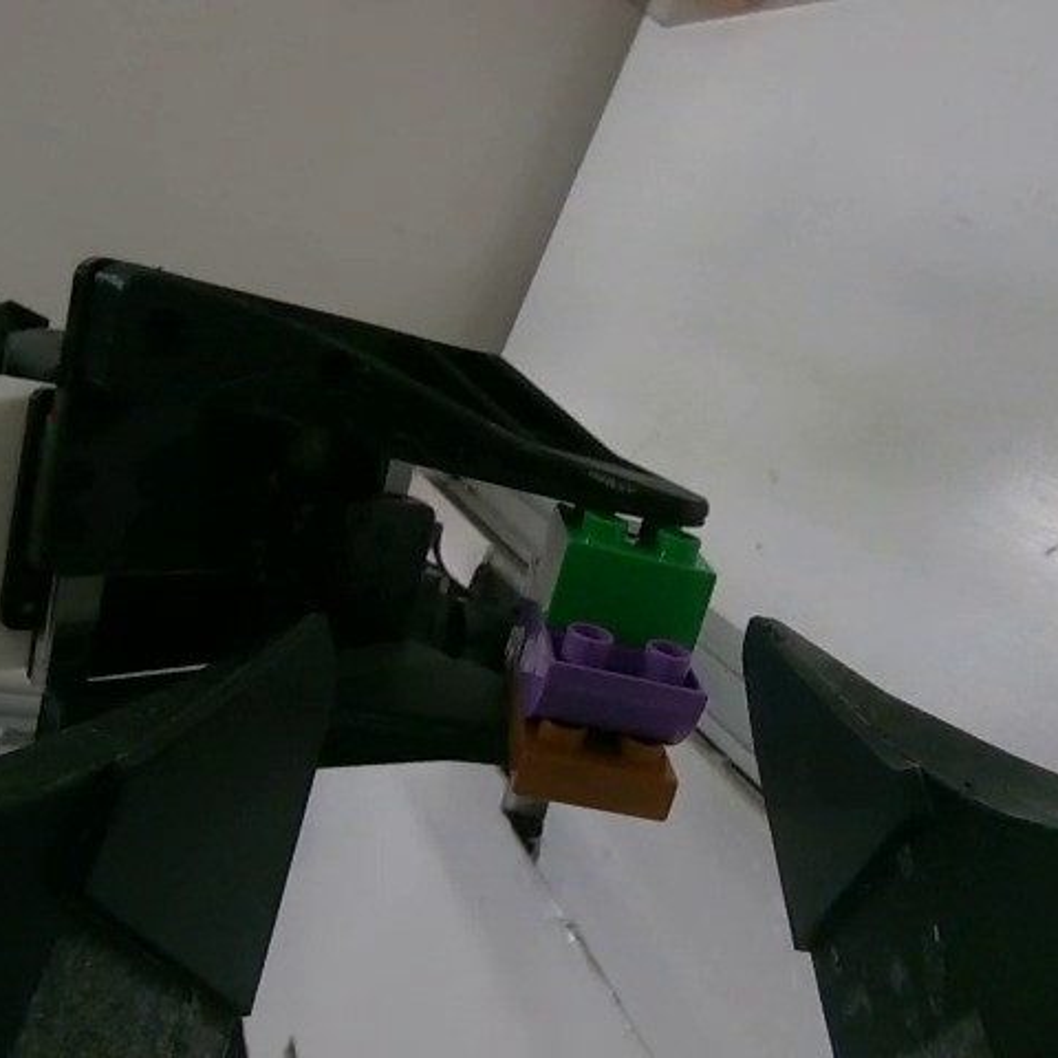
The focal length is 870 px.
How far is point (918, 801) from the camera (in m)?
0.075
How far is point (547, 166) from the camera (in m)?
0.811
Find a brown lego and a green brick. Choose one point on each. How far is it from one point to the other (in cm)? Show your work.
Brown lego: pixel (567, 765), depth ≈ 16.6 cm
Green brick: pixel (646, 589), depth ≈ 16.8 cm
Offset across the image ≈ 3.7 cm
Depth offset = 16.8 − 16.6 = 0.2 cm
Total distance = √(offset across the image² + depth offset²) = √(3.7² + 0.2²) = 3.7 cm
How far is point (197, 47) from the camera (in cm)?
66.3
